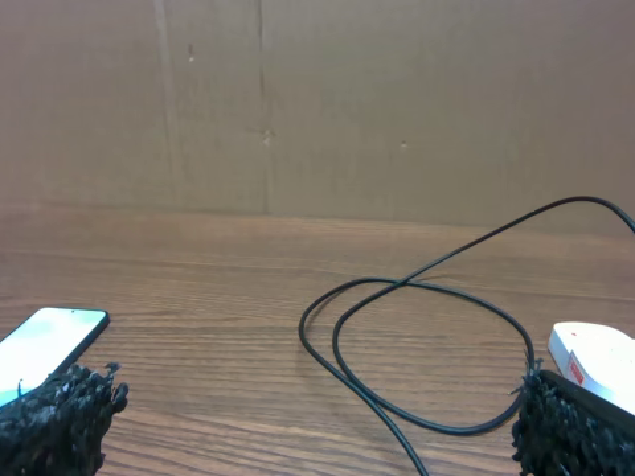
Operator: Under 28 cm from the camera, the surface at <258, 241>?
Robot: No.
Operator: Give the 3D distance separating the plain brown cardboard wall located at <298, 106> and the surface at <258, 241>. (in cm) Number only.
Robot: 18.9
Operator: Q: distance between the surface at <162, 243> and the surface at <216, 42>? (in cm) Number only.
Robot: 27.3
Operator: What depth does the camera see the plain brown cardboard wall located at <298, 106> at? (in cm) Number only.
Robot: 57.8
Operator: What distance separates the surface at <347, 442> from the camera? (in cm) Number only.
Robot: 29.5
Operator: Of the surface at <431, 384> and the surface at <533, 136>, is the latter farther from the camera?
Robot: Yes.
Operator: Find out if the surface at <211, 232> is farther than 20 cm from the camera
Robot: Yes.
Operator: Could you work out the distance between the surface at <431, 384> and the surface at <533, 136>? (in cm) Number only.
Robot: 37.4
